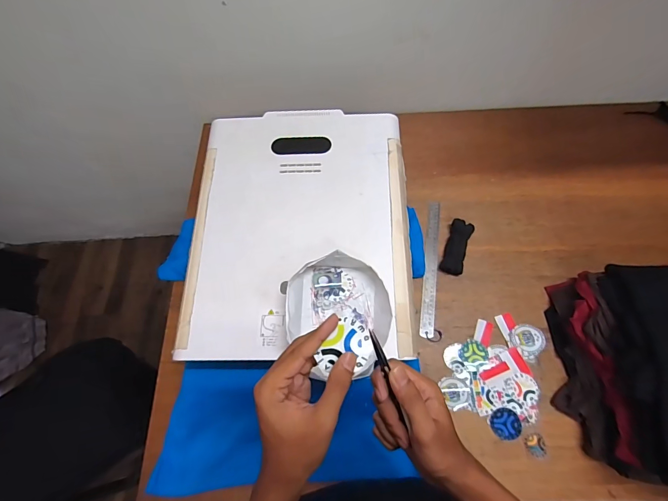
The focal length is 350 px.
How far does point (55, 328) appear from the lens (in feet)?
5.242

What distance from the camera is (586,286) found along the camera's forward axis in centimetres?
66.3

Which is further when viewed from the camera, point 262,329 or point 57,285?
point 57,285

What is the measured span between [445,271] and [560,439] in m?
0.369

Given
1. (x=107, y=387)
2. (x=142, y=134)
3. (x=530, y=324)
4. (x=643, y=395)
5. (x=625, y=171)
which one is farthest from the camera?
(x=142, y=134)

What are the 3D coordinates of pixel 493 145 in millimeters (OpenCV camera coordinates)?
(410, -269, 901)

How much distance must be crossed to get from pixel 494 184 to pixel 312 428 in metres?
0.774

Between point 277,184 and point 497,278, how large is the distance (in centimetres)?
51.4

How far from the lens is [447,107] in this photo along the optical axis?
39.52 inches

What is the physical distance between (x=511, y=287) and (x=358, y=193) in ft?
1.300

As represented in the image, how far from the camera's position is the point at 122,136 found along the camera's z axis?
1.552m

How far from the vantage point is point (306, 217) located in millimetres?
663

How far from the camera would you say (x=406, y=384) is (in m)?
0.333

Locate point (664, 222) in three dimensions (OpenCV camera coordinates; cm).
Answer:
(77.6, -6.6, 82.3)

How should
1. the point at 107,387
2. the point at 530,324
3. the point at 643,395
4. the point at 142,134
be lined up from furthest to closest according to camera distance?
the point at 142,134 → the point at 107,387 → the point at 530,324 → the point at 643,395

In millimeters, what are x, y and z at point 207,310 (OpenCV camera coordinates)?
(-217, 103, 604)

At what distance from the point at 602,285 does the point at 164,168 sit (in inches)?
68.00

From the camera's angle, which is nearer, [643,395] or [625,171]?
[643,395]

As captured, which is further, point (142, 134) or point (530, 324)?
point (142, 134)

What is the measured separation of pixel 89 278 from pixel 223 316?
151.1 cm

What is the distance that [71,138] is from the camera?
1488mm

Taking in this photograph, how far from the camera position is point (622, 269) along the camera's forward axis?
648 mm

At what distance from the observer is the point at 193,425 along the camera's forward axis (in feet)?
2.098
